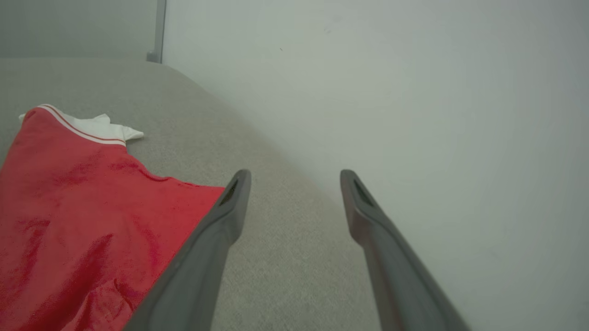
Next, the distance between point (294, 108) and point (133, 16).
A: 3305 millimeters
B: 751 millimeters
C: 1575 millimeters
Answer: B: 751 millimeters
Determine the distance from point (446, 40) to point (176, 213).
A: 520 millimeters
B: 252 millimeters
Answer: A: 520 millimeters
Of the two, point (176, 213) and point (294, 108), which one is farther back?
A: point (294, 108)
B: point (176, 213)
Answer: A: point (294, 108)
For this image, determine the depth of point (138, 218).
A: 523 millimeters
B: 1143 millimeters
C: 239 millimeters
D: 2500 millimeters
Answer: C: 239 millimeters
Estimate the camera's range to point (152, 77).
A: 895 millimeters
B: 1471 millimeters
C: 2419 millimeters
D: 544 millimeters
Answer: D: 544 millimeters
